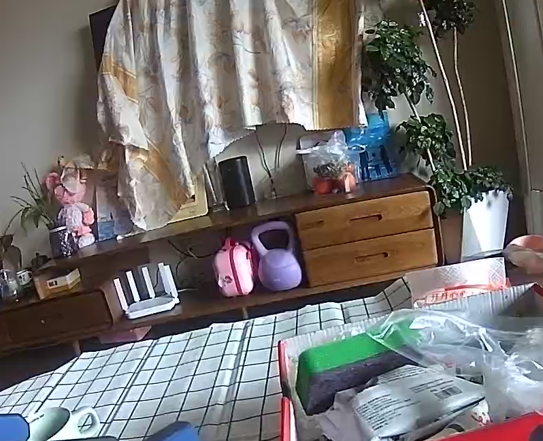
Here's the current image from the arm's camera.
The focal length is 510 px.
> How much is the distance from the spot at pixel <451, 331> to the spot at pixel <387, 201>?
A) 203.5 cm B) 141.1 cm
B
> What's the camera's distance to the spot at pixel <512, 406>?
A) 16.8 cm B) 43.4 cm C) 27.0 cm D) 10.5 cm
C
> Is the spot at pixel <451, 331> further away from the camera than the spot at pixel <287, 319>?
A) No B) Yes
A
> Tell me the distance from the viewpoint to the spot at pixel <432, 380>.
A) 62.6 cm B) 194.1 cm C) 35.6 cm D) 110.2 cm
C
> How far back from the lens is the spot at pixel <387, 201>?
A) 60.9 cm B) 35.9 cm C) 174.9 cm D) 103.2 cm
C
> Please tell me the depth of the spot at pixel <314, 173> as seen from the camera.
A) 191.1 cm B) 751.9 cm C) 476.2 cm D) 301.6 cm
A
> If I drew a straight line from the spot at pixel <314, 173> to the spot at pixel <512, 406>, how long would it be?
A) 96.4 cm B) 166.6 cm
B
